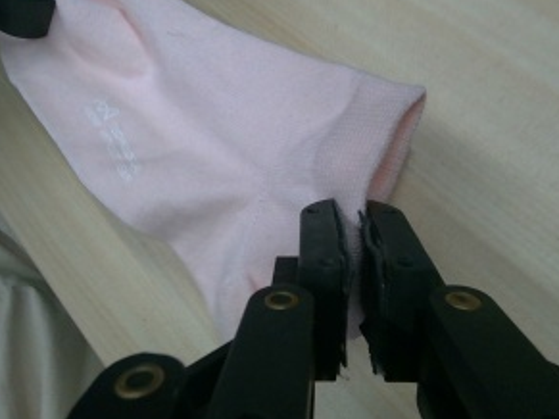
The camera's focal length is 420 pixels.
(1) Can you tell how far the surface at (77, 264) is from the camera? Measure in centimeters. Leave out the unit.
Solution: 18.5
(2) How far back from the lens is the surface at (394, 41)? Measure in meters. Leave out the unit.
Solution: 0.160
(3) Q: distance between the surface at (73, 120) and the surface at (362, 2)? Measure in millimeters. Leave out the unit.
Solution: 122
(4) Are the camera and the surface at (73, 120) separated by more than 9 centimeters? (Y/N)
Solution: Y
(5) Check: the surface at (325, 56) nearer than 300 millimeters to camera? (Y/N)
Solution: Y
